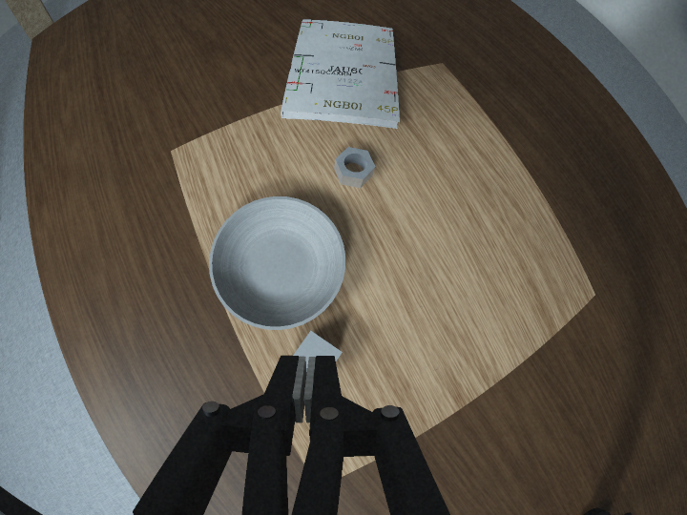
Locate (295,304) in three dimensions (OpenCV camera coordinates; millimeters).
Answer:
(-46, 45, 305)

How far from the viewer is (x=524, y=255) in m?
0.35

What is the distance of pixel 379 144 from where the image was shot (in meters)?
0.37

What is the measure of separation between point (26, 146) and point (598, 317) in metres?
0.93

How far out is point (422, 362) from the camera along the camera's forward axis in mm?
308

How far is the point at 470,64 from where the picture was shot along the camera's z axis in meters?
0.44

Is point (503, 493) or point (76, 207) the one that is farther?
point (76, 207)

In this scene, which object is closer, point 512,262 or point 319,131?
point 512,262

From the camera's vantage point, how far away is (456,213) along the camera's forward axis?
0.36m

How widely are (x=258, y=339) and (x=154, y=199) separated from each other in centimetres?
20.5

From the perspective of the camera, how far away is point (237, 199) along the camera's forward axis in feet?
1.11

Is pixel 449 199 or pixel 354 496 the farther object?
pixel 449 199

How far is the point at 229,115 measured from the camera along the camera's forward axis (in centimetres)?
36.9

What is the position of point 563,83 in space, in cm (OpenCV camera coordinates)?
(43.7, -34.6, 47.1)

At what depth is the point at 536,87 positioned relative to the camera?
1.480 feet

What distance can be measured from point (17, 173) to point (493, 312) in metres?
2.26

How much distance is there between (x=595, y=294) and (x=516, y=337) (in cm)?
16.1
